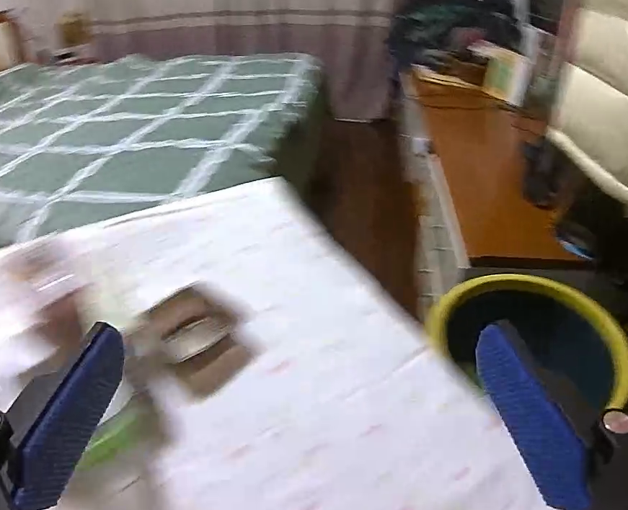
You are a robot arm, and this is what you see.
The direct distance between the table located at (300, 490) and the wooden desk located at (487, 181) works out to 36.5 inches.
Between the brown carton located at (202, 336) and the table located at (300, 490), the greater distance from the camera belongs to the brown carton.
In this image, the depth of the wooden desk located at (487, 181) is roughly 39.7 inches.
Depth-wise, the spot at (500, 106) exceeds the green checked cover located at (83, 137) by 11.1 inches.
The photo places the spot at (234, 194) at a depth of 20.2 inches.
When the spot at (174, 341) and the spot at (399, 263) are compared by distance to the camera, the closer is the spot at (174, 341).
The 3D distance between the brown carton located at (202, 336) and the green checked cover located at (83, 137) comes to 47.1 inches.
The nearer to the camera, of the spot at (36, 161) and the spot at (192, 235), is the spot at (192, 235).
